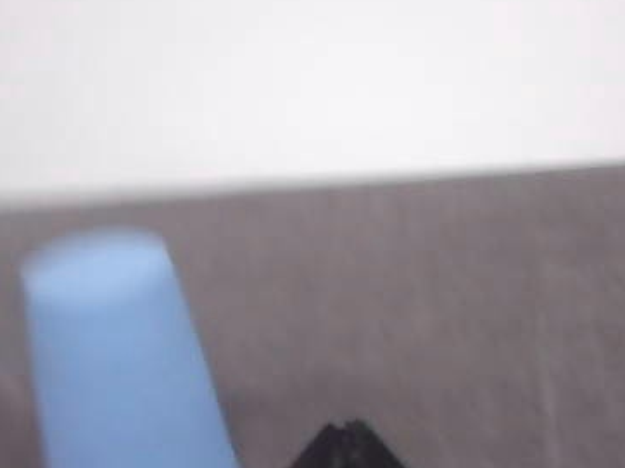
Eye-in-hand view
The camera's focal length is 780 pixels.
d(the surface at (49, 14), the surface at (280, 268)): 0.341 m.
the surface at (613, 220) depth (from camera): 0.575 m.
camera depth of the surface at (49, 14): 0.706 m.
